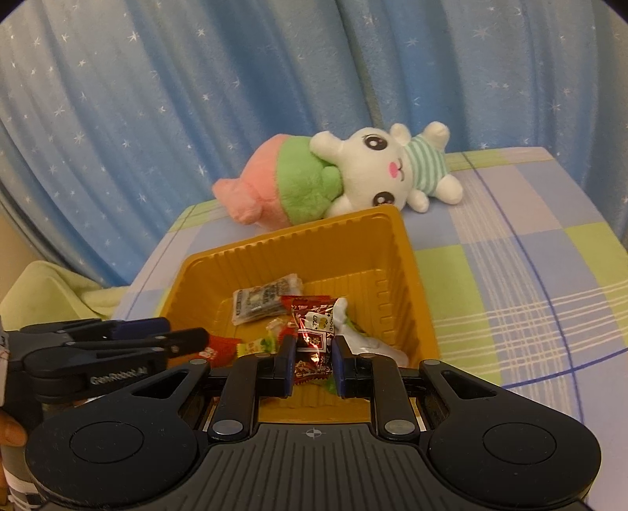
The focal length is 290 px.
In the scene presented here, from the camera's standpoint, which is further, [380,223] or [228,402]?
[380,223]

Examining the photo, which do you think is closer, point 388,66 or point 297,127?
point 388,66

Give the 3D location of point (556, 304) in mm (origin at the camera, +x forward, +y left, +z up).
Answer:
(216, -242, -32)

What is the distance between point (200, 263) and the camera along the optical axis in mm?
357

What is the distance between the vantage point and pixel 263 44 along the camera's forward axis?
0.469 metres

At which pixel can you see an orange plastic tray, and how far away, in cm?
(274,243), 33.0 cm

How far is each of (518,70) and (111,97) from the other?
86.7cm

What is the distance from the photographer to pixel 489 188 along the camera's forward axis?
36.0 centimetres

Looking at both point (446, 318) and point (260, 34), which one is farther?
point (260, 34)

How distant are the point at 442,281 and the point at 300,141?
254 mm

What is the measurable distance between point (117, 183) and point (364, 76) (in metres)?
0.701

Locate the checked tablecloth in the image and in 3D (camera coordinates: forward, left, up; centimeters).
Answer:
(510, 275), at (26.1, -20.8, -0.3)

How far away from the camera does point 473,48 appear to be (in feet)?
1.128

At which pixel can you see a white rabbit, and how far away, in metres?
[377, 170], 0.332 metres

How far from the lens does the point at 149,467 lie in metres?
0.040

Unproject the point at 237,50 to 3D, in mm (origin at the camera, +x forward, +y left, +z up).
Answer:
(456, 153, 447)

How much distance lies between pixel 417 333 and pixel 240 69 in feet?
1.910

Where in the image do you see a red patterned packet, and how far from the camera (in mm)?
(314, 342), 140 mm

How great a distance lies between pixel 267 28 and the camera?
443mm

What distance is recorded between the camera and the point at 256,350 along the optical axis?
0.945 ft

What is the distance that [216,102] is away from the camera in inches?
20.09
